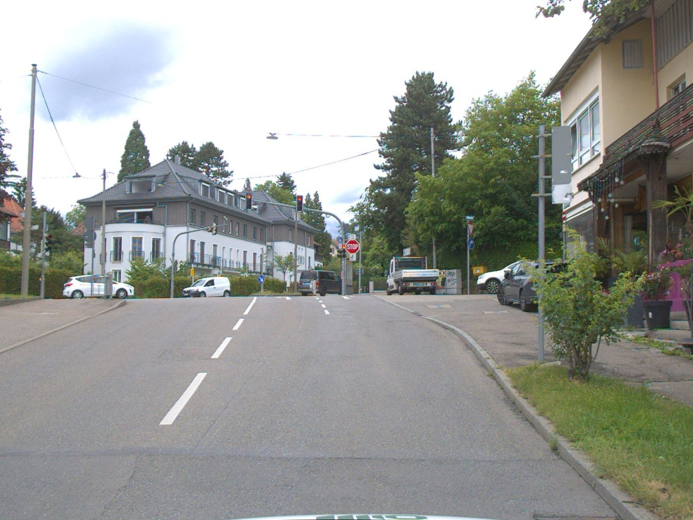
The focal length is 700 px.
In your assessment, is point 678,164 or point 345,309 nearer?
point 678,164

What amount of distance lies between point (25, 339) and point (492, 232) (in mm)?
28088

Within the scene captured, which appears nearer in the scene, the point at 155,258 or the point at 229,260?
the point at 155,258

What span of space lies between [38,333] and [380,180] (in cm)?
4149

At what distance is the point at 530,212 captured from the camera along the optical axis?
1451 inches

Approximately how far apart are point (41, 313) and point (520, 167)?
85.6ft

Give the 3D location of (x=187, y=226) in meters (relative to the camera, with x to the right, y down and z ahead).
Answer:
(-16.08, -3.21, 70.33)

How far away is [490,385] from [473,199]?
31.1 meters

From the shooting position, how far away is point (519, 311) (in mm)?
20708

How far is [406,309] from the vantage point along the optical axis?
899 inches

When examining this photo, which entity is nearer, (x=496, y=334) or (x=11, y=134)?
(x=496, y=334)

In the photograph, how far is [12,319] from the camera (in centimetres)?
1905

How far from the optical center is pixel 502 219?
37.4 m

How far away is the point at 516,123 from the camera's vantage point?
133ft

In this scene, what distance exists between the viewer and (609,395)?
268 inches

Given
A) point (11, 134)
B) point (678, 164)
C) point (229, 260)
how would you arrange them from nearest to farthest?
point (678, 164)
point (11, 134)
point (229, 260)

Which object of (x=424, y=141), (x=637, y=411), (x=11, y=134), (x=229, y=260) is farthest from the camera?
(x=229, y=260)

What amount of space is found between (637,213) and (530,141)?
824 inches

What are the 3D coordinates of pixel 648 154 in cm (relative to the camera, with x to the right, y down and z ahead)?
(689, -229, 1608)

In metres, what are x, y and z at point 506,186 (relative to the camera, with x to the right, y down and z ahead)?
(8.46, -3.69, 37.07)

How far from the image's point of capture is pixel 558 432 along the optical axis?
20.2 ft

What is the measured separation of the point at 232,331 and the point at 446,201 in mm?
25134

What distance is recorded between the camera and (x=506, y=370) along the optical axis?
9659 millimetres
